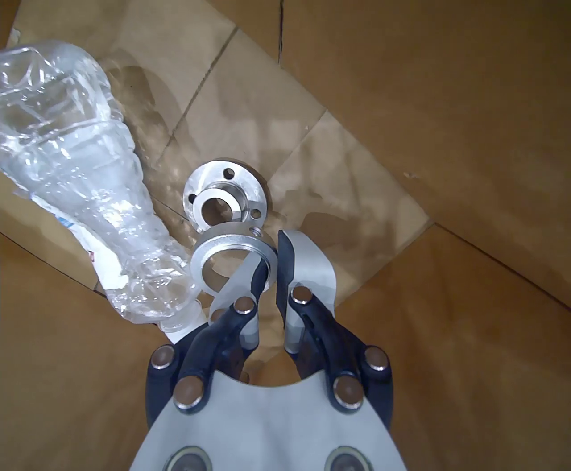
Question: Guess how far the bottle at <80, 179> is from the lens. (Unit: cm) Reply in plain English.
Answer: From where the picture was taken, the bottle at <80, 179> is about 10.3 centimeters away.

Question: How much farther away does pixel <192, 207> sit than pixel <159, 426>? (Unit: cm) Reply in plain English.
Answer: Relative to pixel <159, 426>, pixel <192, 207> is further back by 9.6 centimeters.

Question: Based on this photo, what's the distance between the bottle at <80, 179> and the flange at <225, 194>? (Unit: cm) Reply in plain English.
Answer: Measured point to point, the bottle at <80, 179> and the flange at <225, 194> are 7.3 centimeters apart.

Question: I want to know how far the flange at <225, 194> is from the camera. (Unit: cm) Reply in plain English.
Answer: The distance between the lens and the flange at <225, 194> is 13.3 centimeters.

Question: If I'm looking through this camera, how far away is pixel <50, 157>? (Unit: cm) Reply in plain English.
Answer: Measured from the camera, pixel <50, 157> is 9.2 centimeters away.

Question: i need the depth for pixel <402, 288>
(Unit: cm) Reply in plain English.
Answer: The estimated depth of pixel <402, 288> from the camera is 15.6 centimeters.

